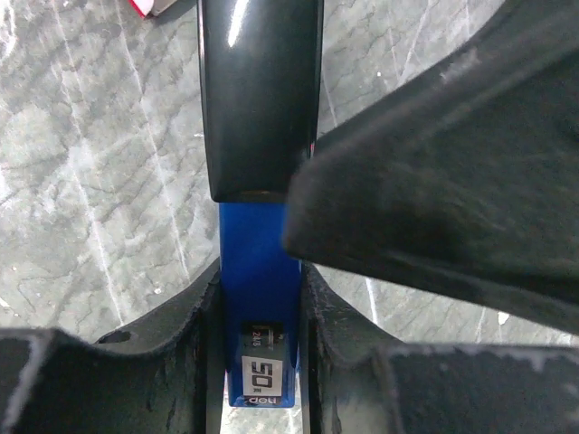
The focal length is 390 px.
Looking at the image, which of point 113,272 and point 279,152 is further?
point 113,272

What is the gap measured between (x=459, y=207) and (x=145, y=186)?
12.3cm

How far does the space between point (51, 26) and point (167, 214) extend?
7.4cm

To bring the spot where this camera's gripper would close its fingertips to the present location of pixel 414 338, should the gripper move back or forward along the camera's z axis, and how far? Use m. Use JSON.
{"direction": "forward", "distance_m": 0.050}

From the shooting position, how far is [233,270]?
116mm

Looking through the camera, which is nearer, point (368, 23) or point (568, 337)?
point (368, 23)

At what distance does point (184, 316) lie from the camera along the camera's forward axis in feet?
0.283

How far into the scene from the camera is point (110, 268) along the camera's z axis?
14.7 centimetres

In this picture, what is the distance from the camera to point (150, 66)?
0.140 meters

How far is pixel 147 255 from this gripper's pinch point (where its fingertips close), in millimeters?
47

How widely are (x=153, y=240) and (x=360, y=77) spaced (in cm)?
11.0

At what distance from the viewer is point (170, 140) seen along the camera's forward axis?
14.7 cm

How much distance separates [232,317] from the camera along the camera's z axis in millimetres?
121

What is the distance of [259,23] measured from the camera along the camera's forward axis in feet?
0.293

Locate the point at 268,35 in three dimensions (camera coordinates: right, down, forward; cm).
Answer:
(-0.5, -4.2, 9.0)

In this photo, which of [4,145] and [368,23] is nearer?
[4,145]

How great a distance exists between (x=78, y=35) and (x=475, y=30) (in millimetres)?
169

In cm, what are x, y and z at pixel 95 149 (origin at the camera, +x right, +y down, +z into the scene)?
(-7.0, -2.4, 13.9)

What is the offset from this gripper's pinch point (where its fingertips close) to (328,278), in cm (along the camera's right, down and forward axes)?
(2.7, 0.9, 2.9)

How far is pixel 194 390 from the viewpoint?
7.2 cm

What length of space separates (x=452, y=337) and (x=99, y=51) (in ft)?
0.686

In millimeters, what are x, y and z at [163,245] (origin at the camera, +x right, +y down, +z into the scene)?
(-49, 11, 152)

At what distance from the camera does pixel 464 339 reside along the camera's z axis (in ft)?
0.692

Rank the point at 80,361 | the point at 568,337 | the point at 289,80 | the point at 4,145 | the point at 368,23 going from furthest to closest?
the point at 568,337 → the point at 368,23 → the point at 4,145 → the point at 289,80 → the point at 80,361

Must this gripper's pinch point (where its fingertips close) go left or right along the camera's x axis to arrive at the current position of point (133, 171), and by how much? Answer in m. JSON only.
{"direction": "left", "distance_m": 0.049}

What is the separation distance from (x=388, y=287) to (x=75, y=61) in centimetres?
16.1

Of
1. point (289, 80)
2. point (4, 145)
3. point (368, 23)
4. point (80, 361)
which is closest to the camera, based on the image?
point (80, 361)
